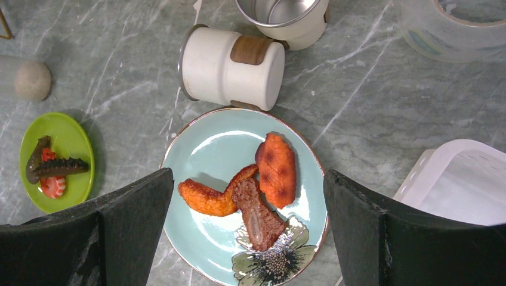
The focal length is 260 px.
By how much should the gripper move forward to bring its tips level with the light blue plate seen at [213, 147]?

10.5 centimetres in the pointing direction.

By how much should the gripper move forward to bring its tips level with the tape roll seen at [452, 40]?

10.6 centimetres in the pointing direction.

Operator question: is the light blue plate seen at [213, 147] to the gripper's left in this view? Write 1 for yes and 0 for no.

1

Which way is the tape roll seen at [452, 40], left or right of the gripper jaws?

Right, that's it.

